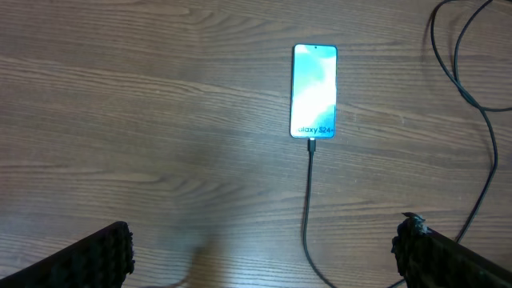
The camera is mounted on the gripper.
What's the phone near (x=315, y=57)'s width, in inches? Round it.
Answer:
~3 in
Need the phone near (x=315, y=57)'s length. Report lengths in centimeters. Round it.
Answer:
~16 cm
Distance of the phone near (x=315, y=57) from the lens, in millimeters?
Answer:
~437 mm
